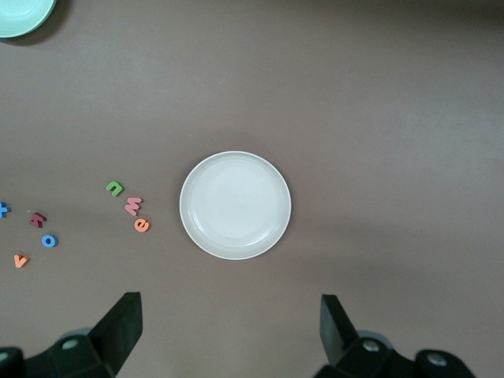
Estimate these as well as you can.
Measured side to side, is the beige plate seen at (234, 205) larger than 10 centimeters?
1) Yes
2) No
1) Yes
